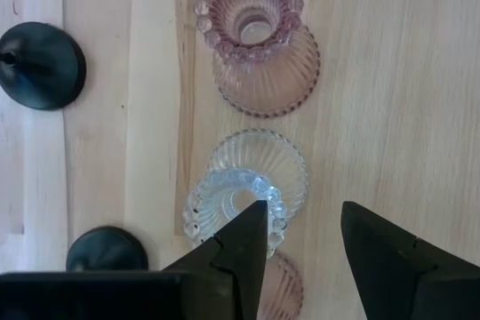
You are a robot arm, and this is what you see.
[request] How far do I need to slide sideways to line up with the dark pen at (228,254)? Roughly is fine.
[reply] This image doesn't seem to have a dark pen in it.
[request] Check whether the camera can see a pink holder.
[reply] Yep
